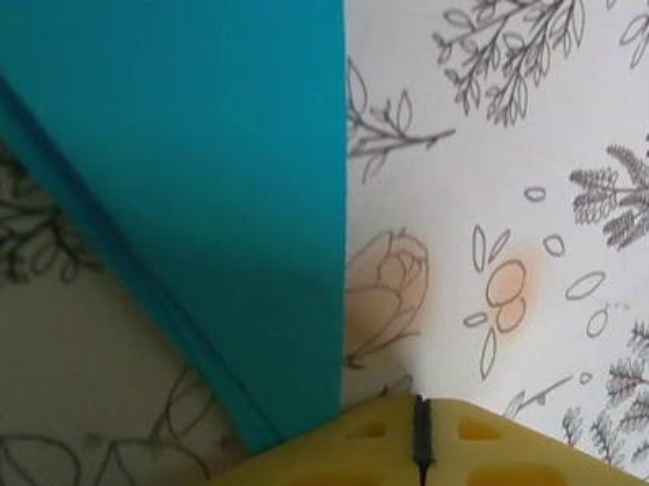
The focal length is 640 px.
Please verify whether the lens is less than 10 centimeters from the paper at (158, 49). Answer in JSON.
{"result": true}
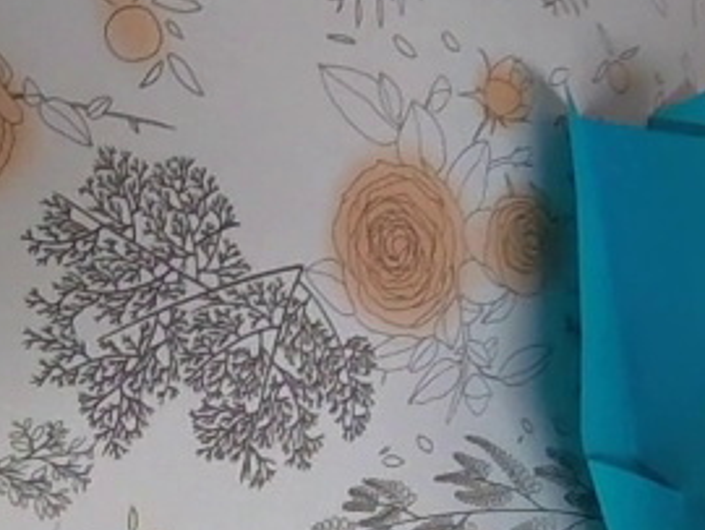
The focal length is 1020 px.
Please verify whether the lens is less than 10 centimeters from the cyan paper plane at (701, 366). Answer in JSON.
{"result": false}
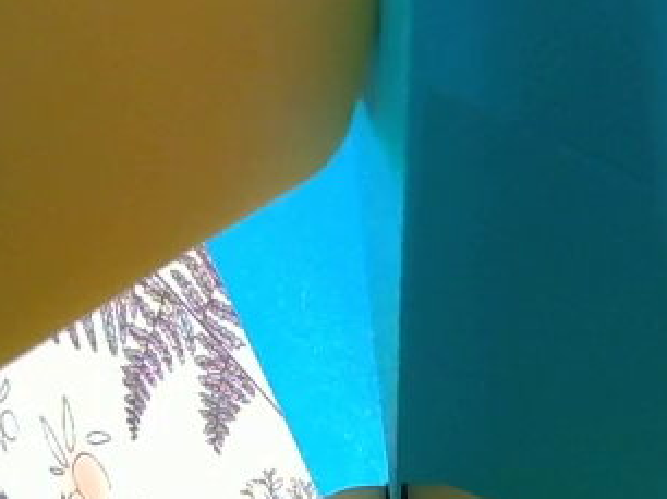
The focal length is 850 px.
Please verify whether the lens is less than 20 centimeters from pixel (417, 358). Answer in JSON.
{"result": true}
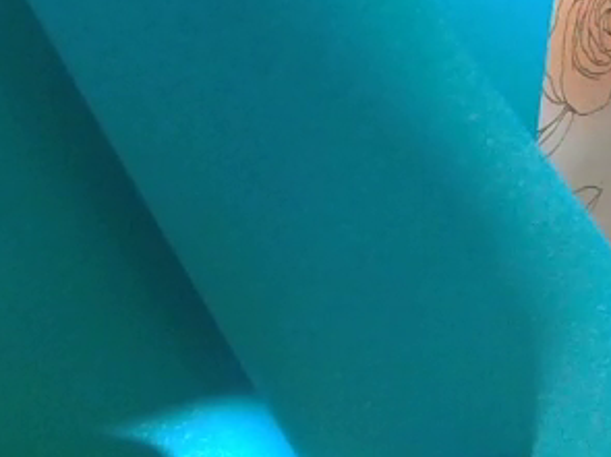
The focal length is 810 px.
Please verify whether the lens is less than 20 centimeters from pixel (392, 352). Answer in JSON.
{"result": true}
